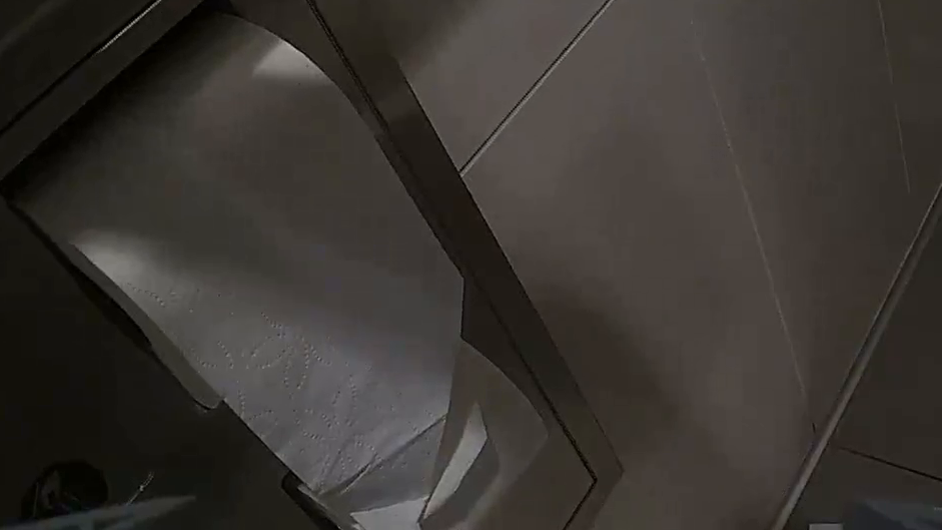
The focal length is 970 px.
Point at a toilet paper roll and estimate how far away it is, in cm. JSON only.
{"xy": [261, 304], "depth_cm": 38.8}
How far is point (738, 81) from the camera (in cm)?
76.9
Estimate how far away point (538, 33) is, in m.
0.576
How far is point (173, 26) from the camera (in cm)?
39.1
